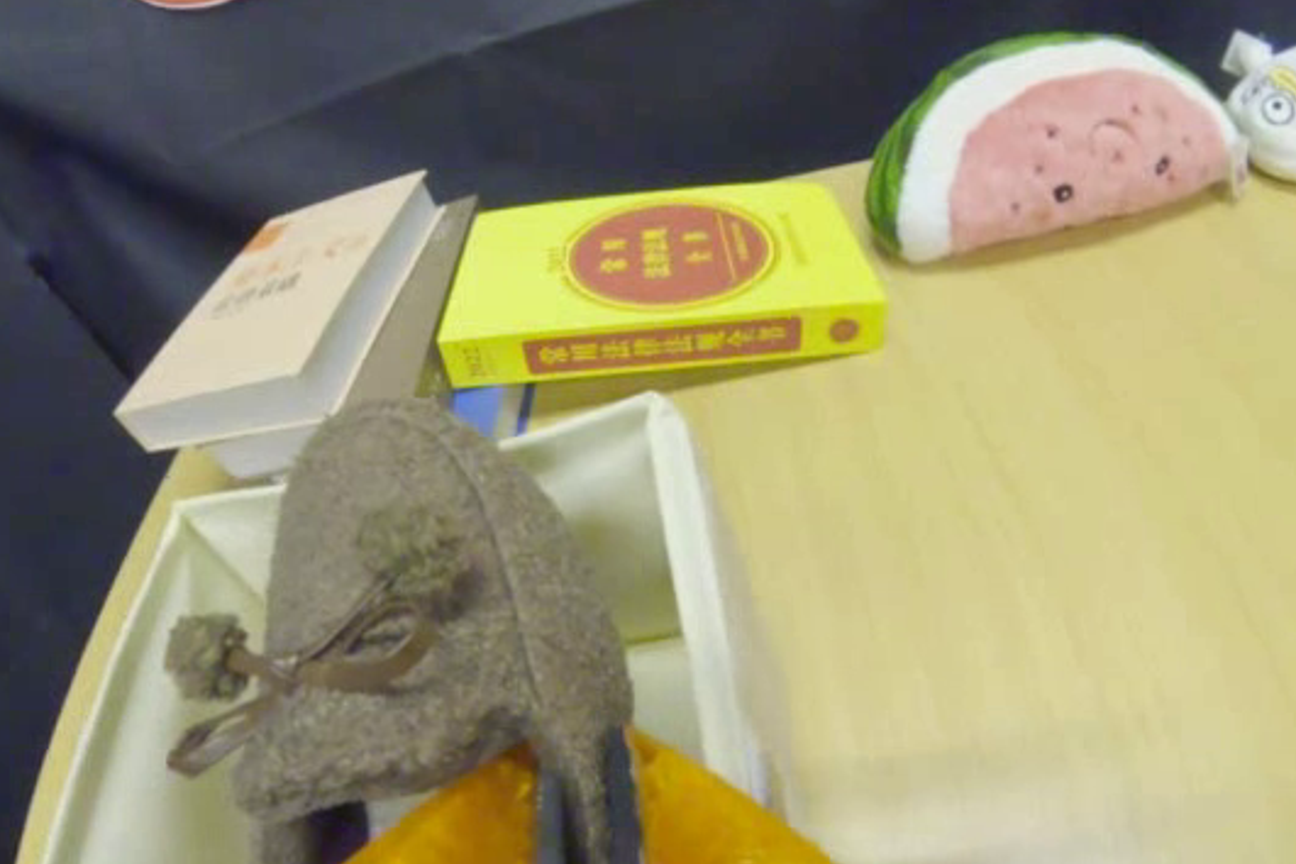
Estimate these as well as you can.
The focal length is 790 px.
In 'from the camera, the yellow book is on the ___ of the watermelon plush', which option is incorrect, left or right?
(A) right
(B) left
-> (A)
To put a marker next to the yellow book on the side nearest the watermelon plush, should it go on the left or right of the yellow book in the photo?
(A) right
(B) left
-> (A)
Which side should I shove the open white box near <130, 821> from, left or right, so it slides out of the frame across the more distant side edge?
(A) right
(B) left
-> (B)
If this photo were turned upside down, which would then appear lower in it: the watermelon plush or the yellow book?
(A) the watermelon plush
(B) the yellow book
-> (A)
